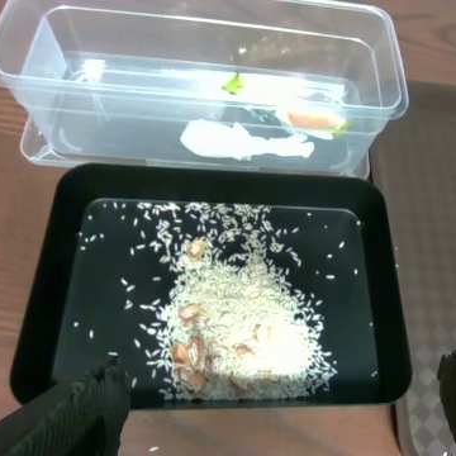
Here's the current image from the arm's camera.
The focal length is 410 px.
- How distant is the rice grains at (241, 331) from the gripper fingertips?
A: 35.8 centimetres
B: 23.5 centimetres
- B
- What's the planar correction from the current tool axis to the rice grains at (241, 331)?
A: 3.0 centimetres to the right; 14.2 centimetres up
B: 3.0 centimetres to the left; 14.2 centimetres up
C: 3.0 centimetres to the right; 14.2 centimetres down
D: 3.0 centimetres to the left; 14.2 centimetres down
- D
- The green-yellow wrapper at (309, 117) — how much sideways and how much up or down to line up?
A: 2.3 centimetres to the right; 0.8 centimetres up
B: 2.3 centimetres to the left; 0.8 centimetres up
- A
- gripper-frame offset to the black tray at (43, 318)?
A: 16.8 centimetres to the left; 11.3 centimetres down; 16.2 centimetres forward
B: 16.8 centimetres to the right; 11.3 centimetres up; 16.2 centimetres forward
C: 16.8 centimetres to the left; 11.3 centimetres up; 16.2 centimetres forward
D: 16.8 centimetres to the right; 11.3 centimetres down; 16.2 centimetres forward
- A
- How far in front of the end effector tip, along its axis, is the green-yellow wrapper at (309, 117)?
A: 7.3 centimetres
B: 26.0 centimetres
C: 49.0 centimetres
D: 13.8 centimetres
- B
